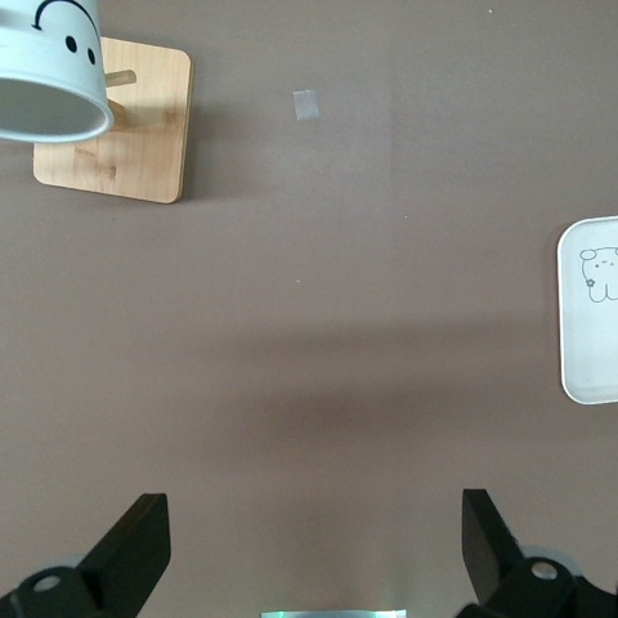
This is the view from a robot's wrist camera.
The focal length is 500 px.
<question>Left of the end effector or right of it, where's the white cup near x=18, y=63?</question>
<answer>left</answer>
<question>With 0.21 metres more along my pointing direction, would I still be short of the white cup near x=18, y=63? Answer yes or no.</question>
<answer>no</answer>
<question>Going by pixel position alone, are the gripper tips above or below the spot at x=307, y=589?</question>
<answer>above</answer>
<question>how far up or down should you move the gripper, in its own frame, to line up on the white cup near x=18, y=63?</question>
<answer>up 0.185 metres</answer>
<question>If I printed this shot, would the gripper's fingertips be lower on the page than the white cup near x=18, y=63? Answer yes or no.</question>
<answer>yes</answer>
